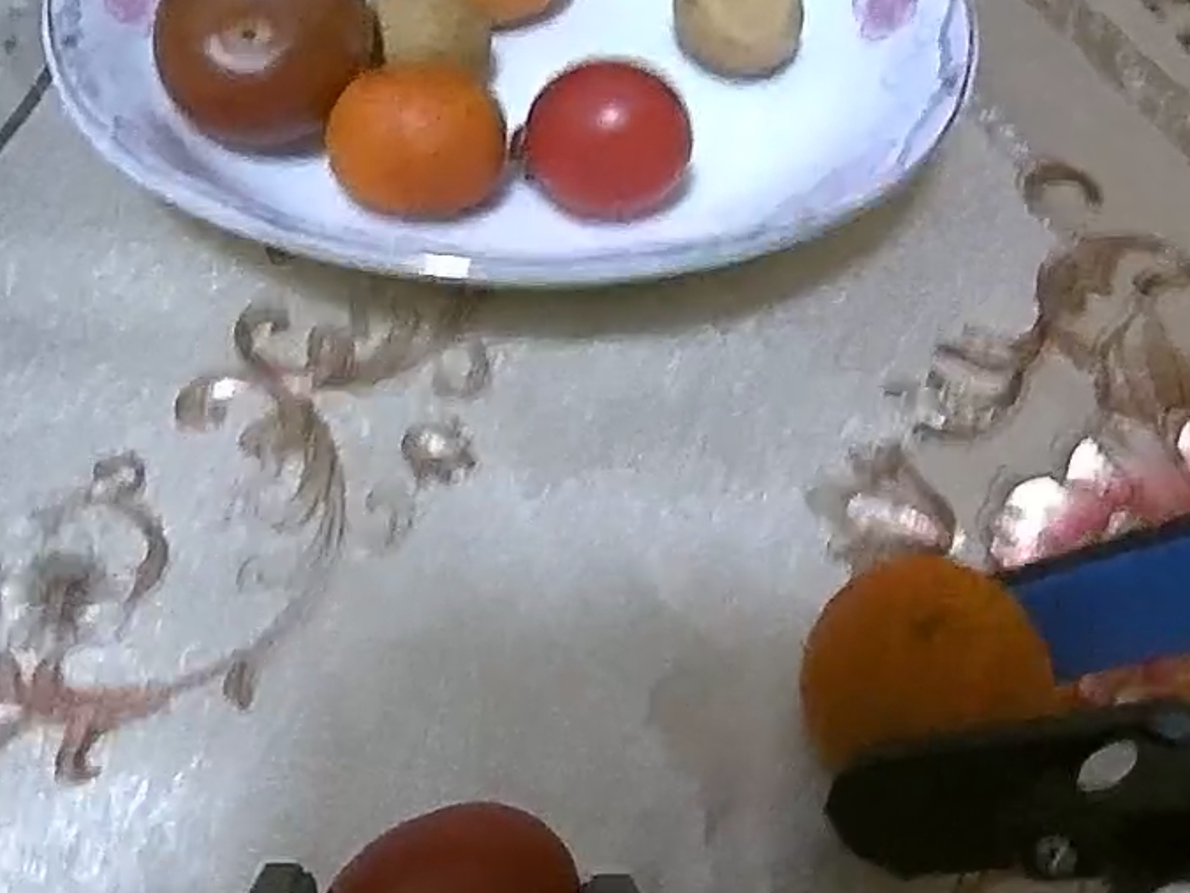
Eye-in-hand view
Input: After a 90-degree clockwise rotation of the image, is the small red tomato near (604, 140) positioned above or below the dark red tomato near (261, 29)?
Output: below
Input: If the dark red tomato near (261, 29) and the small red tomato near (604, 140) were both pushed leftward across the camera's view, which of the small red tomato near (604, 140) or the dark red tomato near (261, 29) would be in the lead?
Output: the dark red tomato
